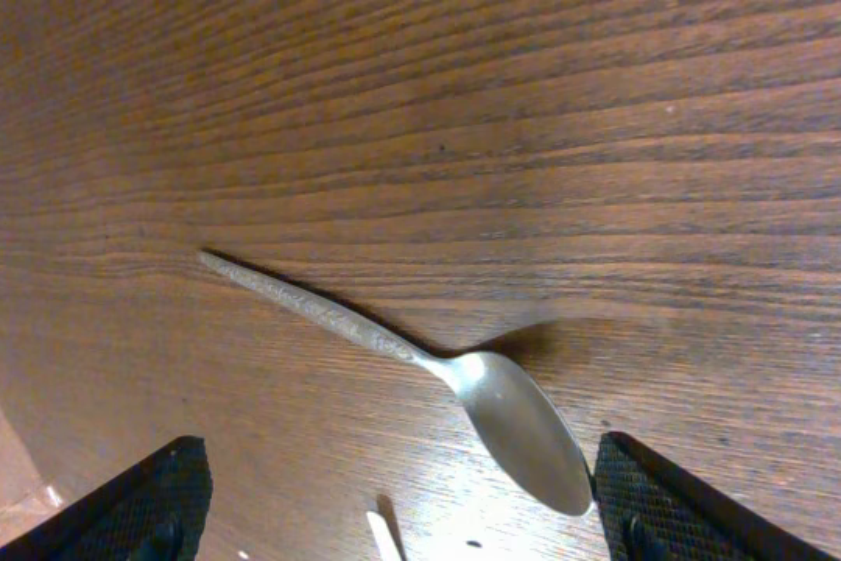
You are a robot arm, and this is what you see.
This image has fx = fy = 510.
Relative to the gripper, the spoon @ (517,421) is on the right.
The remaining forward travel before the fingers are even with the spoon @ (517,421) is 0.8 inches.
